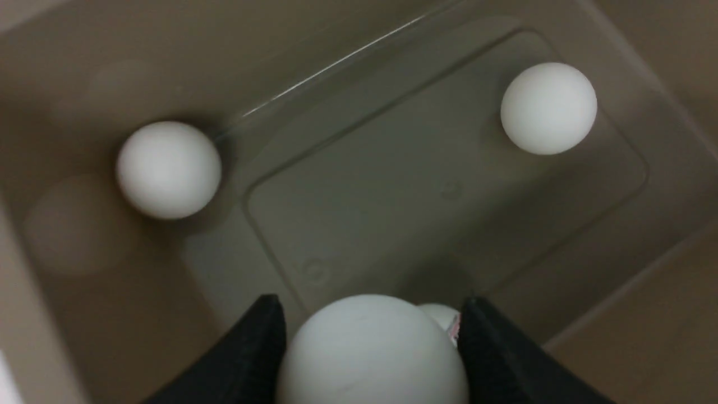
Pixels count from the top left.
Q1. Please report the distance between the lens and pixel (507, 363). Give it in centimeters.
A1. 8.6 cm

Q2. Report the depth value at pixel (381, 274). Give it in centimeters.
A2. 23.0 cm

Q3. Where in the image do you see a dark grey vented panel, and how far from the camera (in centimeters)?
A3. not in this picture

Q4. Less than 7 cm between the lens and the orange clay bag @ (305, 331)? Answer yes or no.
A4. no orange clay bag in this image

